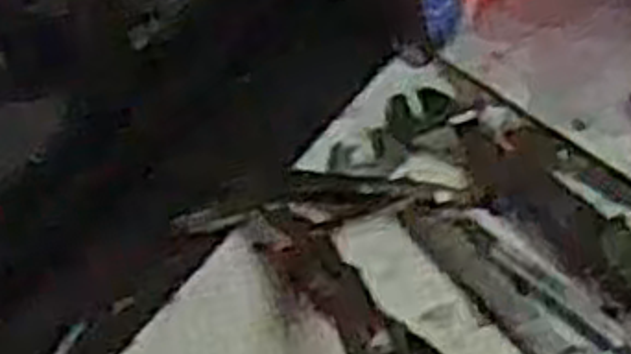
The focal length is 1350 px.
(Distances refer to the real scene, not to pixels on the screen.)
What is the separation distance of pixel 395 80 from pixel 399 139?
0.050 metres

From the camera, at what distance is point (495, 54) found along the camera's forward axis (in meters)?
0.944

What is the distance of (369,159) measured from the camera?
0.898 m

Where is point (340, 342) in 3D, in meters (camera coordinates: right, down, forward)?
(0.015, 0.101, 0.829)

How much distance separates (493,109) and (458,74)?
1.40 inches

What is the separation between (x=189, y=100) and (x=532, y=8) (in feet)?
0.830

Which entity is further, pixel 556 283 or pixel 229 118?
pixel 229 118

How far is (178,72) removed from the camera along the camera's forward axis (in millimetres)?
913

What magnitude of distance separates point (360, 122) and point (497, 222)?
121 millimetres

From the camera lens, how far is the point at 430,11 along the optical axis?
35.06 inches

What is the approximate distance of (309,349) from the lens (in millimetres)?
829

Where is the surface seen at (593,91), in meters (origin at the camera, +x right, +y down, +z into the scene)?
(0.192, -0.060, 0.927)

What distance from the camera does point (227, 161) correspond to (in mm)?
932

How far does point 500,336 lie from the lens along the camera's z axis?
0.832m

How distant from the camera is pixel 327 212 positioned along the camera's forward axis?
2.764ft

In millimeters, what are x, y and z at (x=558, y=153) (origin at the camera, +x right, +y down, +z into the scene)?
(162, -16, 895)

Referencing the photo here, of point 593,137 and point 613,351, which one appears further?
point 593,137

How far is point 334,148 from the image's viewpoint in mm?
908

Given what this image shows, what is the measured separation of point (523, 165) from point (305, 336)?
185mm

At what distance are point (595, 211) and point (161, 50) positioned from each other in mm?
304

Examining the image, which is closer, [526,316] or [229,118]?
[526,316]
